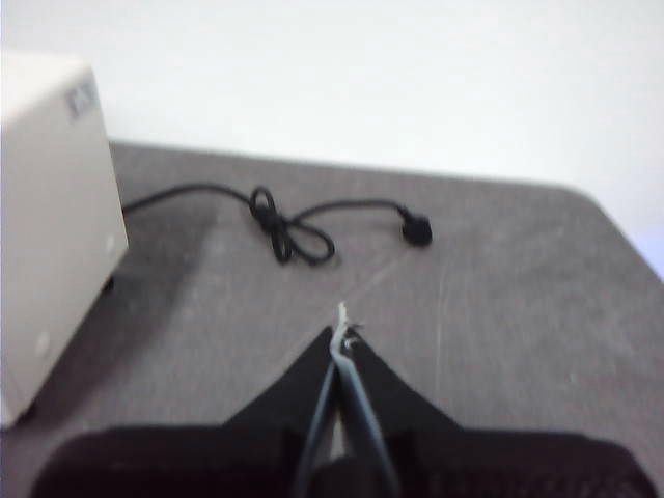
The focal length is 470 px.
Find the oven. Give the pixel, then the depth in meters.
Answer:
[47, 206], 0.316 meters

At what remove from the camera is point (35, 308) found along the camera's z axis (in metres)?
0.312

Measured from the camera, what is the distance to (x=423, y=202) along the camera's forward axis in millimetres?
668

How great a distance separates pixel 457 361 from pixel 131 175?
0.493 metres

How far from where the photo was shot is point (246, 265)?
0.511 metres

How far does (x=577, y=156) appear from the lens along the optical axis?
726mm

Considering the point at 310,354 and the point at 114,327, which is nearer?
the point at 310,354

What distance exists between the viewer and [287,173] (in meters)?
0.703

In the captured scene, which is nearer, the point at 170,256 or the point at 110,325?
the point at 110,325

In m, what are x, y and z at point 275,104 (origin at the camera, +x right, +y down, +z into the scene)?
(-0.097, -0.214, 0.699)

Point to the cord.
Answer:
[297,228]

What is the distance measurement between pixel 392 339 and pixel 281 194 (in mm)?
293

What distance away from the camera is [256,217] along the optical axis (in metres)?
0.565

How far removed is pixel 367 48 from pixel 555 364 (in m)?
0.467

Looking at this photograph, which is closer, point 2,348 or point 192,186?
point 2,348

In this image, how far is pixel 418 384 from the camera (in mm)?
398

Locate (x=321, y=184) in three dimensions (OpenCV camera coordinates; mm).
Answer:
(-28, -93, 685)

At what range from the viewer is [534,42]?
0.635 metres

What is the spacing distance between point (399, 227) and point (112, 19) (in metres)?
0.482
